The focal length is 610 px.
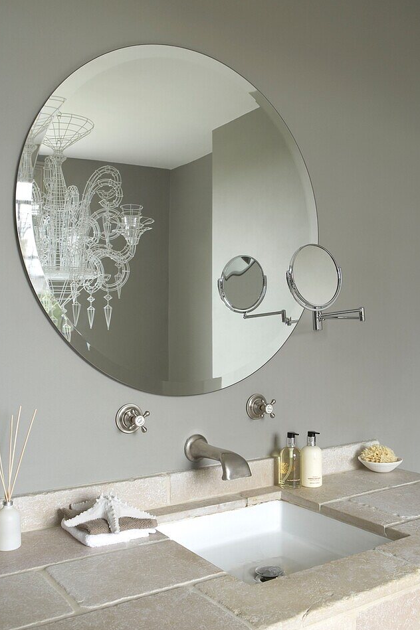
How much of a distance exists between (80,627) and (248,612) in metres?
0.29

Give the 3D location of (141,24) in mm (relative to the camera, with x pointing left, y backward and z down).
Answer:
(187, -1661, -796)

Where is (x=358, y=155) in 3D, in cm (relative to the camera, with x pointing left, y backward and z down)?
(-53, -218, -57)

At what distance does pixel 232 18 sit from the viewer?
1.85 meters

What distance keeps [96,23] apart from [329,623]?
1.50 meters

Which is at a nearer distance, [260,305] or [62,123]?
[62,123]

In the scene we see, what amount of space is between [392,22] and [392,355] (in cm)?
126

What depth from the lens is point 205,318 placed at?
1736mm

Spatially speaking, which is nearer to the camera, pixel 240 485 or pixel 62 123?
pixel 62 123

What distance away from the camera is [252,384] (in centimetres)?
186

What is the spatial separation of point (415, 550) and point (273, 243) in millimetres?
968

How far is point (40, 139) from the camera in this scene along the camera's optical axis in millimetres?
1478

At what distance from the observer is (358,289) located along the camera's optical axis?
216cm

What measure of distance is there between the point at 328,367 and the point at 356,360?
0.46ft

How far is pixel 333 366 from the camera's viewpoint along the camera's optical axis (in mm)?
2085

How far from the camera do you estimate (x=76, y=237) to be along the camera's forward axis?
1.52m

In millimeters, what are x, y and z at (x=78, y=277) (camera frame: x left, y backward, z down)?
(333, -1523, -94)

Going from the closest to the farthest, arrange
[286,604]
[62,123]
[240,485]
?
[286,604]
[62,123]
[240,485]

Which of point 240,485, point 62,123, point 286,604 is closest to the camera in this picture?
point 286,604

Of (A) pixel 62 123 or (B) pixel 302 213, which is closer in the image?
(A) pixel 62 123

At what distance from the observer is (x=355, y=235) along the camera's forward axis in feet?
7.08

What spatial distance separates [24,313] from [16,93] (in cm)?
53

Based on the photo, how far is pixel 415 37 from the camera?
2.40m
